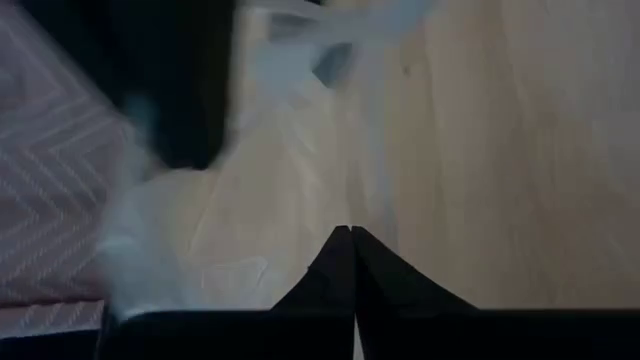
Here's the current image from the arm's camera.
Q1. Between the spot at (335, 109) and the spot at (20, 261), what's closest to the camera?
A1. The spot at (335, 109), I think.

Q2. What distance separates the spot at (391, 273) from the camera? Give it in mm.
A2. About 71 millimeters.

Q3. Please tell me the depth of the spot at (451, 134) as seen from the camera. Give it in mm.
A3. About 189 millimeters.

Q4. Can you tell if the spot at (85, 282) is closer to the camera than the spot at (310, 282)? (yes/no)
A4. No

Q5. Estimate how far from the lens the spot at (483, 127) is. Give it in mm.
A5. Its depth is about 180 millimeters.

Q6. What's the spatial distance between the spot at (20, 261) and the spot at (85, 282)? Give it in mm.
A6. Roughly 141 millimeters in a straight line.

